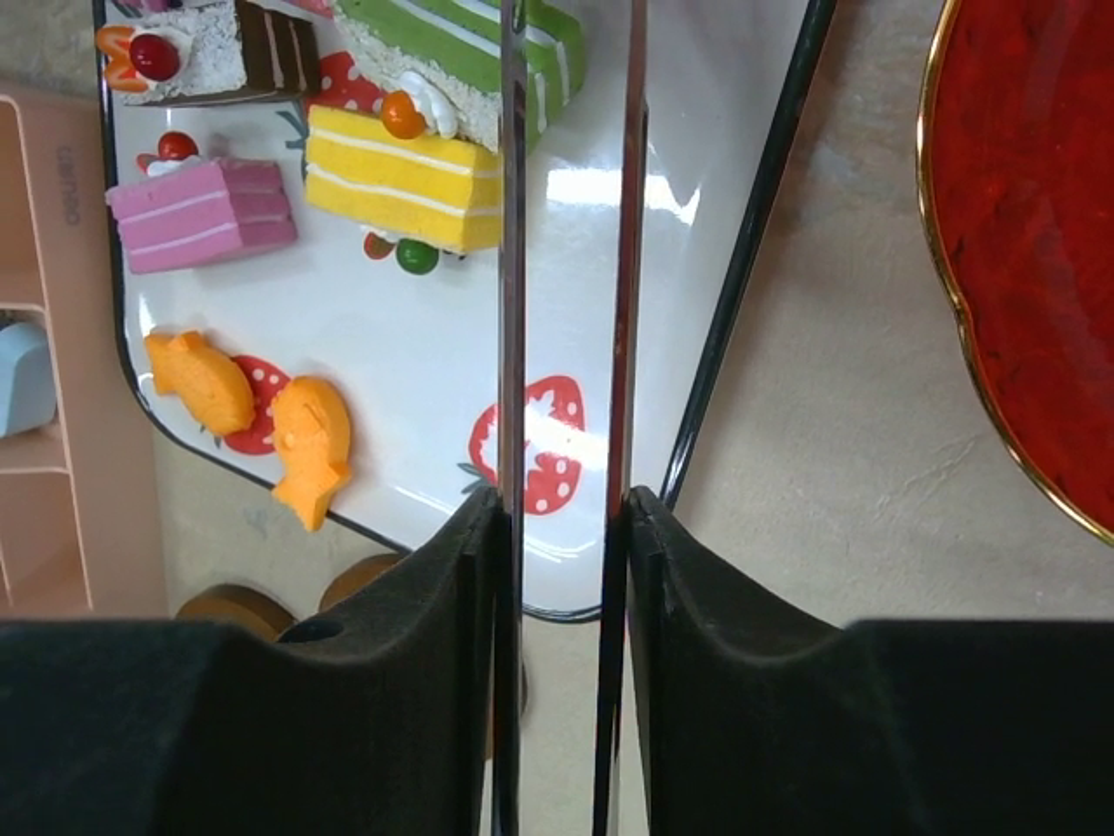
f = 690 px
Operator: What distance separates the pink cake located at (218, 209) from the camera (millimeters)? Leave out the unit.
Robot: 247
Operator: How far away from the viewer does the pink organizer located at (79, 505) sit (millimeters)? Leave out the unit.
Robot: 327
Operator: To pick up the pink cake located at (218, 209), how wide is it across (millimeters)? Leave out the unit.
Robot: 34
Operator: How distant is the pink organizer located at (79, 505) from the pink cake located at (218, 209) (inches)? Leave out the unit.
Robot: 7.1
